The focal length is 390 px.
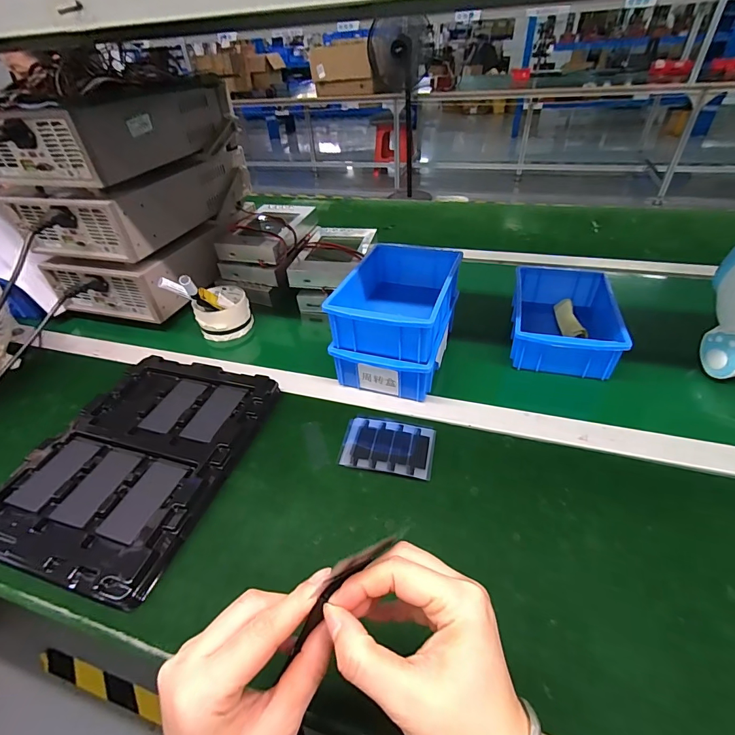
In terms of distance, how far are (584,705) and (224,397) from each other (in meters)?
0.449

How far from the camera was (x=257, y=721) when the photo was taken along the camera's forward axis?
7.52 inches

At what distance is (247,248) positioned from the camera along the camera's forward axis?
2.268 feet

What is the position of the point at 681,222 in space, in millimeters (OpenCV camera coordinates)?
(750, -346, 929)

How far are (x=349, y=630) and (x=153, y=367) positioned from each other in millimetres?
481

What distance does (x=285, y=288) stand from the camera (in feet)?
2.343

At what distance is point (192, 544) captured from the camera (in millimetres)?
374

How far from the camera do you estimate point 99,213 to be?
0.566 metres

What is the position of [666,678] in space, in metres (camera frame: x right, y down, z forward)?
(0.216, 0.224, 0.281)

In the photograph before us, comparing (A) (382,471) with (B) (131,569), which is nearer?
(B) (131,569)

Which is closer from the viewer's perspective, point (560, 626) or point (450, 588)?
point (450, 588)

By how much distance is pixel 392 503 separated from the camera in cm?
39.8

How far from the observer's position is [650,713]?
26.9cm

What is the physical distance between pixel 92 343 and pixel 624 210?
1245 millimetres

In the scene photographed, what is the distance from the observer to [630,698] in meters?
0.275

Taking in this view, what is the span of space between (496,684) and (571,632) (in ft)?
0.566

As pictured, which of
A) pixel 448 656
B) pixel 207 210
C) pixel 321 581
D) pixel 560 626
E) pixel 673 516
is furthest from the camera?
pixel 207 210

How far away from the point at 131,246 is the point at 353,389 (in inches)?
15.75

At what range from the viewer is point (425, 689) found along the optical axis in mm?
176

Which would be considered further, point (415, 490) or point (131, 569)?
point (415, 490)

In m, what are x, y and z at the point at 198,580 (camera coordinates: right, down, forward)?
(-0.151, 0.190, 0.348)

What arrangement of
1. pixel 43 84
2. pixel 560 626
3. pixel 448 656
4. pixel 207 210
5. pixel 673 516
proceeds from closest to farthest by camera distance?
pixel 448 656 → pixel 560 626 → pixel 673 516 → pixel 43 84 → pixel 207 210

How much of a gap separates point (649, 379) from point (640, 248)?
37.0 centimetres
